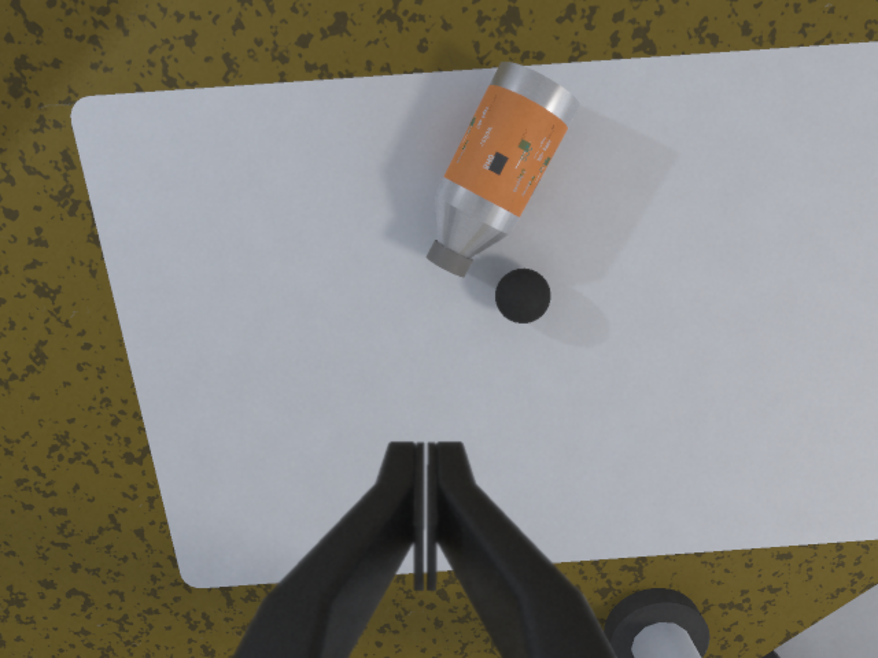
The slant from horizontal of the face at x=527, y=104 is 9 deg.
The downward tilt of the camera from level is 74 deg.
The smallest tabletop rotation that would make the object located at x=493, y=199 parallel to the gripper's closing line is 63 deg.
